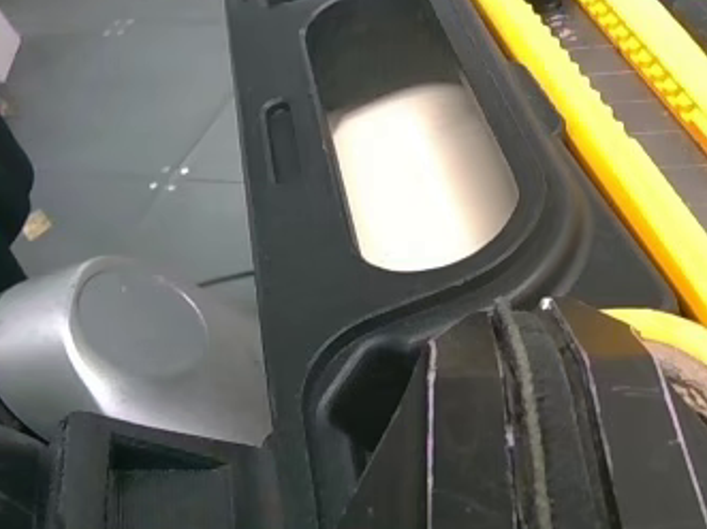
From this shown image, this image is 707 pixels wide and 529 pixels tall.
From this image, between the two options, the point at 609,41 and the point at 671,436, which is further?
the point at 609,41

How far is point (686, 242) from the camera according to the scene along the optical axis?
116 mm

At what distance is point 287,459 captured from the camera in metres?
0.119

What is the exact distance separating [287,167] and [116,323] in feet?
0.738

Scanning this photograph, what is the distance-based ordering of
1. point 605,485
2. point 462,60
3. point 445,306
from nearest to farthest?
point 605,485, point 445,306, point 462,60

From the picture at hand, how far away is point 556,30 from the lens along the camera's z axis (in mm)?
160

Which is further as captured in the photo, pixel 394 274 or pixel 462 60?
pixel 462 60

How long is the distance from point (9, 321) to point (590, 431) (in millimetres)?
340

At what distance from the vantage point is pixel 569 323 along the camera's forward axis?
79 mm

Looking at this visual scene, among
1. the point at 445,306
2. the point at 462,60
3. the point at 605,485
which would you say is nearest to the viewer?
the point at 605,485

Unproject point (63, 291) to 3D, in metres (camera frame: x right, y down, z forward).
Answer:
(-0.117, 0.011, 0.362)

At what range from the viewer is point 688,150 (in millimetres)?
128

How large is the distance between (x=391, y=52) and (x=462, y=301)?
0.082 metres

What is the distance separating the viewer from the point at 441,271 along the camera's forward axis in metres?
0.126

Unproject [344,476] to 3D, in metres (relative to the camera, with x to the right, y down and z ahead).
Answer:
(-0.001, 0.029, 0.116)

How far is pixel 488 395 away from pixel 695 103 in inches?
3.31

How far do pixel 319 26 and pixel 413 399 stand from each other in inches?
5.16

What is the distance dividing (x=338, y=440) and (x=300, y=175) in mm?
55

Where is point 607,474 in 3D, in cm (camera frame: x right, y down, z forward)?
(1.9, 1.6, 6.3)

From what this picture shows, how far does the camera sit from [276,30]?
0.191m

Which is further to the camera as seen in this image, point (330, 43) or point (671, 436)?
point (330, 43)

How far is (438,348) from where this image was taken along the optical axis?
7.8cm

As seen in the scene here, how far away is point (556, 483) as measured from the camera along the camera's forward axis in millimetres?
63
